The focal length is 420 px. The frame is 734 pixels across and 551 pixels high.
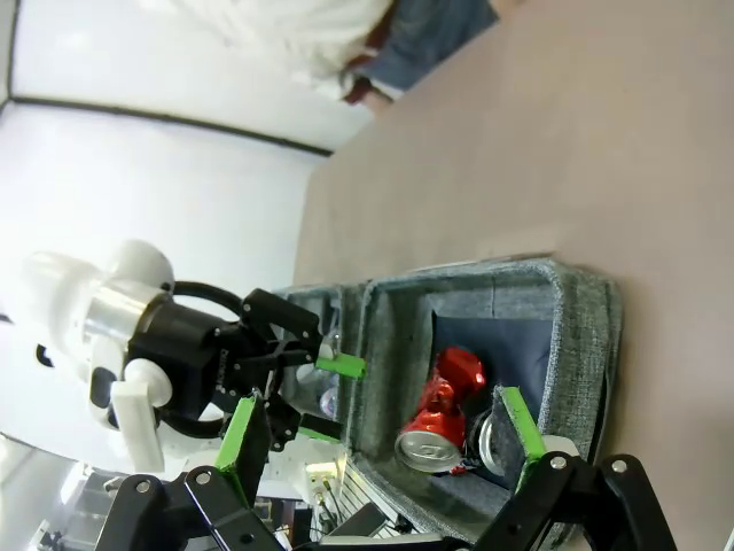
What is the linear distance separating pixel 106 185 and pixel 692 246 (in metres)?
1.645

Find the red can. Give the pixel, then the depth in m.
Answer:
[442,406], 0.356 m

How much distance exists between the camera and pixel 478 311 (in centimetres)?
41.1

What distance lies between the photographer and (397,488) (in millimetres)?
384

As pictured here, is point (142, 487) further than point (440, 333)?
No

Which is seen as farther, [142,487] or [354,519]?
[354,519]

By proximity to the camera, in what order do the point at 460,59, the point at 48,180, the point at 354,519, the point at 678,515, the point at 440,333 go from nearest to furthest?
the point at 678,515 → the point at 440,333 → the point at 460,59 → the point at 354,519 → the point at 48,180

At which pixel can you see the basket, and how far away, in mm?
[574,311], 247 mm

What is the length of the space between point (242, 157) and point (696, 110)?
1533 millimetres

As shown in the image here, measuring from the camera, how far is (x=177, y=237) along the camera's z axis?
1.398m

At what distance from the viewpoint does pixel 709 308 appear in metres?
0.202

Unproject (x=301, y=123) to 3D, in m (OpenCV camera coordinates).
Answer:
(-0.260, -0.620, 1.533)

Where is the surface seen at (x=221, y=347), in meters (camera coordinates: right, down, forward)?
(-0.114, 0.050, 0.311)

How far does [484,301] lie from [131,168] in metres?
1.444

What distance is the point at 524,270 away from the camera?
277 millimetres

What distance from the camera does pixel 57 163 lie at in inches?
48.82

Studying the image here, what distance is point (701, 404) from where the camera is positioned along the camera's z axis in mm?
195

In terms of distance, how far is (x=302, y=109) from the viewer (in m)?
1.458

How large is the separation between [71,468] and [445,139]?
4.108 meters
